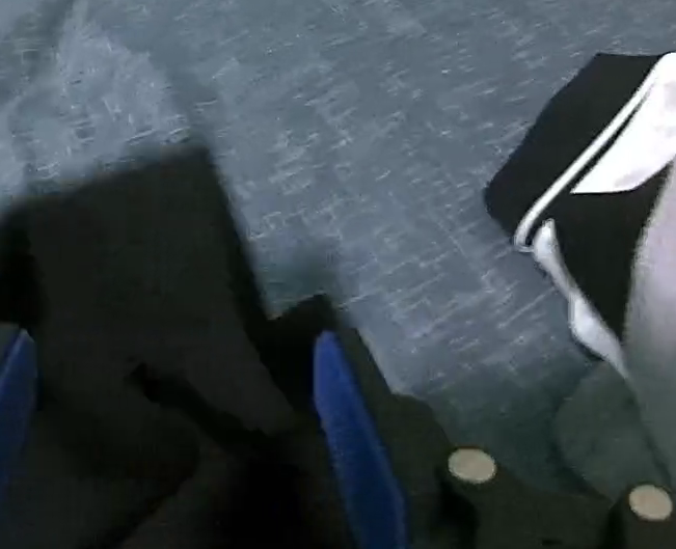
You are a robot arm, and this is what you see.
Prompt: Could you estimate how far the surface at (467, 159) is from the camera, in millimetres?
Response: 280

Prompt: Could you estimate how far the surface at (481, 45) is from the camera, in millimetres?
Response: 315

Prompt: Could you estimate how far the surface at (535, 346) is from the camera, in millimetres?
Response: 236

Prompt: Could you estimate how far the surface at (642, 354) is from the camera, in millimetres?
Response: 171

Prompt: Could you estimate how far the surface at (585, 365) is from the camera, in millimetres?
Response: 229

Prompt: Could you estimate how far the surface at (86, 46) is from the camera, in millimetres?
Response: 333

